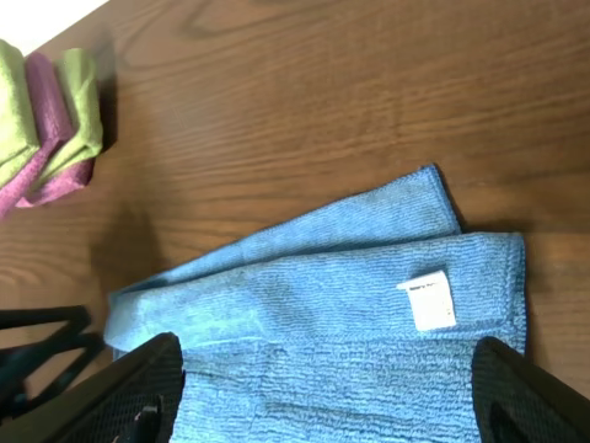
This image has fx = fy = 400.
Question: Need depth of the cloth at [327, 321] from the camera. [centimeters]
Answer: Roughly 22.9 centimeters from the viewpoint.

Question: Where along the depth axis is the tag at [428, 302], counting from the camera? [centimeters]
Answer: Its depth is about 19.4 centimeters.

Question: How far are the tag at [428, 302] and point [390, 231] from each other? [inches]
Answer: Close to 1.8 inches.

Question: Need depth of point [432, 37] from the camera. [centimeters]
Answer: It's roughly 23.6 centimeters from the lens.

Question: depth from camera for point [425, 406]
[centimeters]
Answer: Approximately 19.0 centimeters.

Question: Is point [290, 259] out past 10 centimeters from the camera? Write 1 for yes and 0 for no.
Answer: 1

